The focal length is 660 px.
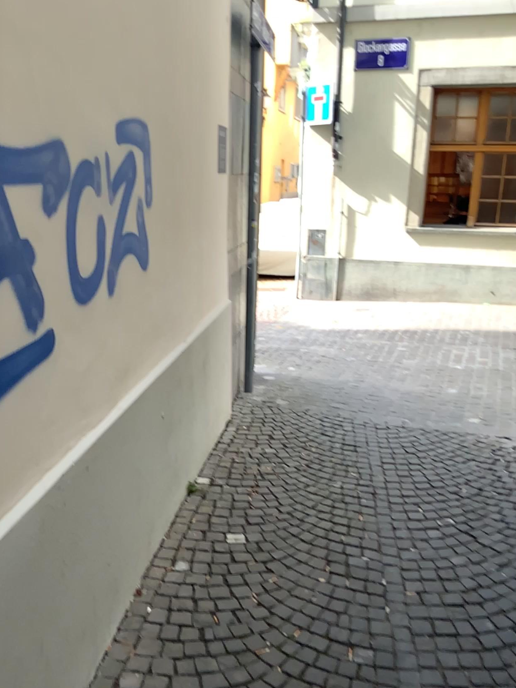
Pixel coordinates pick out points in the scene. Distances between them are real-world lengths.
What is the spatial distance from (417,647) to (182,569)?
958 millimetres

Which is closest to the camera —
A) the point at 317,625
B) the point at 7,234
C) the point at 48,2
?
the point at 7,234

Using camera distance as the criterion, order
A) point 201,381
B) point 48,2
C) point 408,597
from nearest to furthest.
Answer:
point 48,2 → point 408,597 → point 201,381

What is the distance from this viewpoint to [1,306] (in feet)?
5.13

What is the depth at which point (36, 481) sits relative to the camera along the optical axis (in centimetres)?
176

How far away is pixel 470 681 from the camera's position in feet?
7.20

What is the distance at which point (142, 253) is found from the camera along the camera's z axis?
9.23 feet

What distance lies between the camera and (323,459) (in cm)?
399

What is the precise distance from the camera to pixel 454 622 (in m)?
2.49

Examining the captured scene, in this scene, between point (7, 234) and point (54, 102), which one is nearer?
point (7, 234)

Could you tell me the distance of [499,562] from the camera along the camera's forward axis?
2.88 meters

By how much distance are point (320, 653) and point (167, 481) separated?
1.27 meters

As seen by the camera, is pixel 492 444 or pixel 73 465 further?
pixel 492 444

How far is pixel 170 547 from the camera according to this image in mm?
2872

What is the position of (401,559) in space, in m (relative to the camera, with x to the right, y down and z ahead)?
(0.63, 0.95, 2.91)

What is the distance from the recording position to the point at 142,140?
268cm

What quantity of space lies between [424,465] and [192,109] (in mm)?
2453

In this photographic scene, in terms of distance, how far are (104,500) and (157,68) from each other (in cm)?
188

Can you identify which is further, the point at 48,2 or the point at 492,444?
the point at 492,444

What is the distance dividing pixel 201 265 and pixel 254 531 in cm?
185

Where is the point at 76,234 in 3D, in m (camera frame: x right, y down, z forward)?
(-0.57, -0.34, 2.07)

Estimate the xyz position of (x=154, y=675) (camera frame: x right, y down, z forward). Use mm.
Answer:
(-330, 1059, 2094)

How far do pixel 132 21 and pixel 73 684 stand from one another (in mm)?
2339
